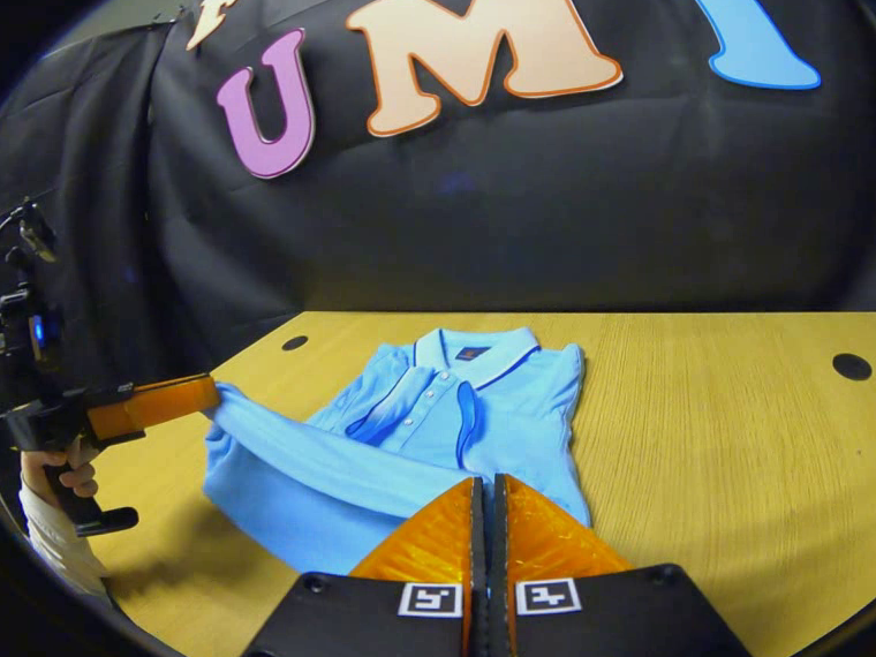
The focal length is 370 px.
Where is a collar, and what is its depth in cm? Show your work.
Location: (512, 346)
Endpoints: (414, 359), (523, 358)
Size in pixels = √((523 - 414)² + (359 - 358)²) = 109 px
Actual size ≈ 14.3 cm
Distance = focal length × actual size / size in pixels = 370 × 14.3 / 109 = 48.5 cm
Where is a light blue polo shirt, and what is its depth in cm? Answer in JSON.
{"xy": [455, 409], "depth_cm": 36.8}
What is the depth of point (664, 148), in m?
0.38
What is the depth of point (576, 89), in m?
0.37
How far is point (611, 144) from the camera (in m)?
0.40
